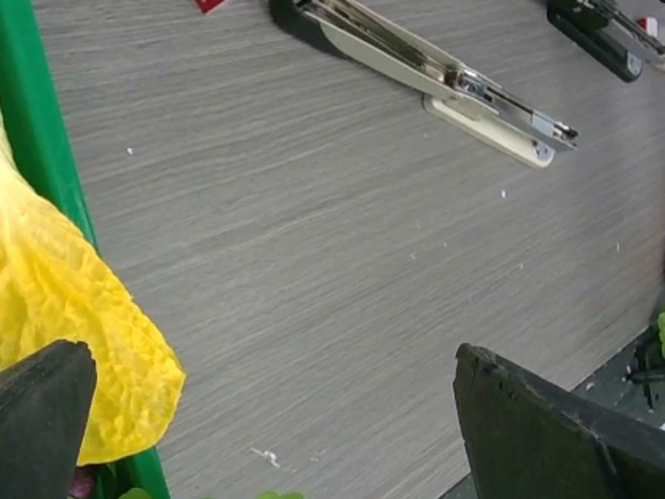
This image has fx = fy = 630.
From the lens, the spot at pixel x=249, y=29 is about 14.1 in away.
Measured in 3D, the distance from the spot at pixel x=249, y=29 to the spot at pixel x=112, y=475 is 9.8 in.
The depth of the spot at pixel x=474, y=327 exceeds that of the spot at pixel x=112, y=475 by 10.0 in.
The spot at pixel x=432, y=453 sits 17.6 in from the camera.
Of the spot at pixel x=582, y=56 and the spot at pixel x=496, y=184, the one nearer the lens is the spot at pixel x=496, y=184.
Taking depth into account, the spot at pixel x=496, y=184 and the spot at pixel x=582, y=56 are 7.0 in apart.
The spot at pixel x=573, y=102 sits 22.6 in from the camera.
